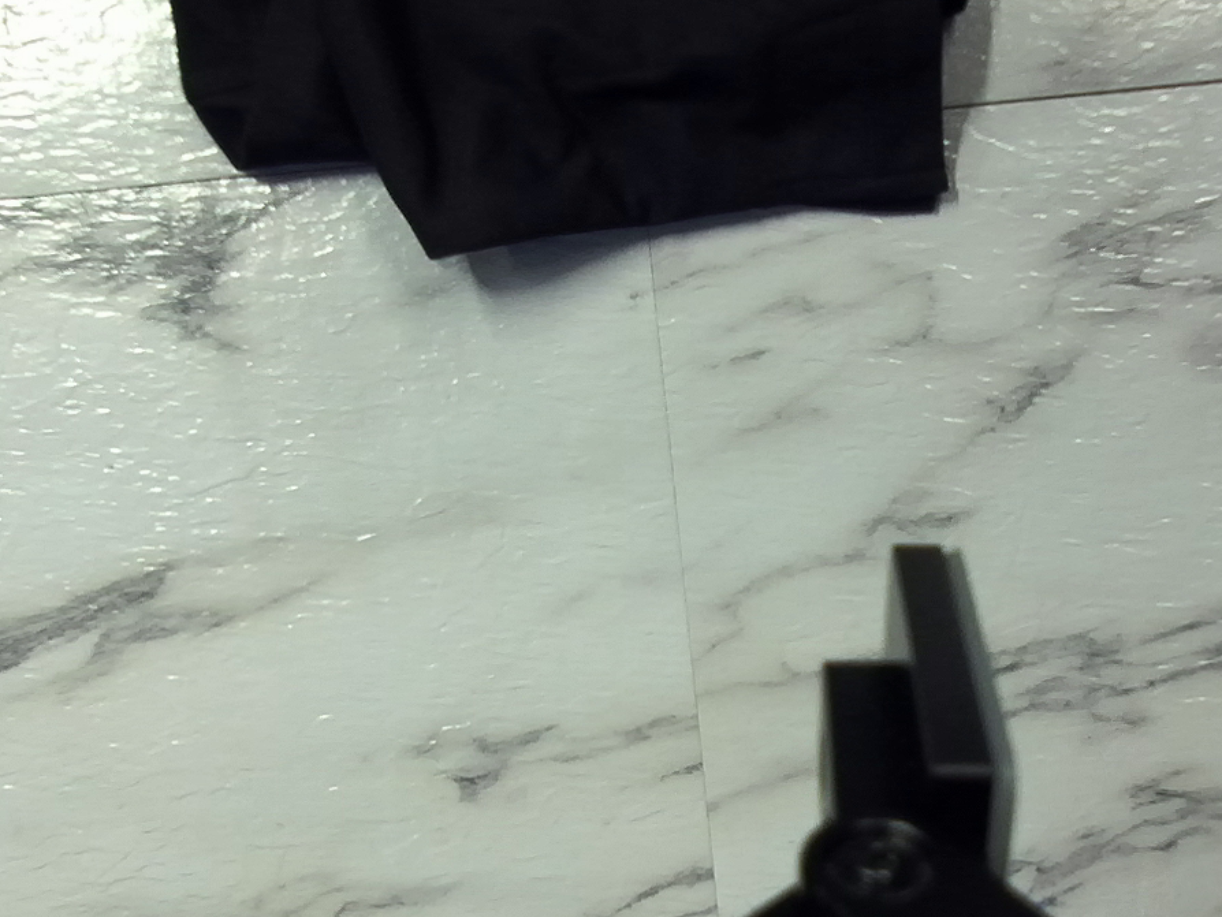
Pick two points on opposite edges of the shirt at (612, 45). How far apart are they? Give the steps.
Physical size ≈ 23.6 cm
Endpoints: (178, 45), (942, 45)
Size in the image = 942 - 178 = 764 px
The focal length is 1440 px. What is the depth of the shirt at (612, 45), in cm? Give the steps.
Distance = focal length × physical size / size in the image = 1440 × 23.6 / 764 = 44.5 cm
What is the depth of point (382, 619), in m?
0.48
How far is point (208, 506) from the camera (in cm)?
47.1
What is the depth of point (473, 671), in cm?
48.0
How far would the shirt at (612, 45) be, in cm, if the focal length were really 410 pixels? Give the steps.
Distance = focal length × physical size / size in the image = 410 × 23.6 / 764 = 12.7 cm
